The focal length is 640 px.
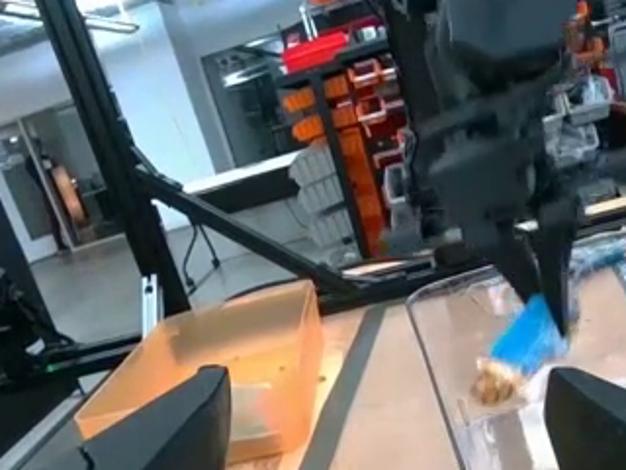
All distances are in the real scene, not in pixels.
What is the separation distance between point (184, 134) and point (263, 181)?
741mm

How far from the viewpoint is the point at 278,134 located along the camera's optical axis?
17.402 ft

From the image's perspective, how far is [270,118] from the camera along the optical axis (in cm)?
529.8

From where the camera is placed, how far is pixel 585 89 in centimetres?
220.6

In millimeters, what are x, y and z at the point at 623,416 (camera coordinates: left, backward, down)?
(-42, -82, 24)

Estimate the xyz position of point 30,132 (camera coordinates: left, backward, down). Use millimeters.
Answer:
(2104, -4822, -757)

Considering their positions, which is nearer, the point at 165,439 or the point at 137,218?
the point at 165,439

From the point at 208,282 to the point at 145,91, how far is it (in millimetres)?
1626

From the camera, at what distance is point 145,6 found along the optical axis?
203.73 inches

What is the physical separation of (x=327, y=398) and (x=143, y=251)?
0.340 m

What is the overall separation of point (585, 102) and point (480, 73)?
82.28 inches

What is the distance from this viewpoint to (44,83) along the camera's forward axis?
16.191 feet

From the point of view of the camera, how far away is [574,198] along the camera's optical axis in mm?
352

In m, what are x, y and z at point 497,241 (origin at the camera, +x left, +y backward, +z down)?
(-0.113, -0.385, 0.005)

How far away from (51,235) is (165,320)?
455.8cm

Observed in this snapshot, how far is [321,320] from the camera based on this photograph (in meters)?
0.780

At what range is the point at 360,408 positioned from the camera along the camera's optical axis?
1.720 feet

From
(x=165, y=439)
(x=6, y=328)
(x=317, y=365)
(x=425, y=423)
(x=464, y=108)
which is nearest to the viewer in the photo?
(x=165, y=439)

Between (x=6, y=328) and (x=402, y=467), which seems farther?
(x=6, y=328)

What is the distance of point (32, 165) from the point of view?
4.837 metres

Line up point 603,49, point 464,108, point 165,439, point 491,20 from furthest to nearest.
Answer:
point 603,49 > point 464,108 > point 491,20 > point 165,439

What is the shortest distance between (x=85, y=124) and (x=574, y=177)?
0.594m
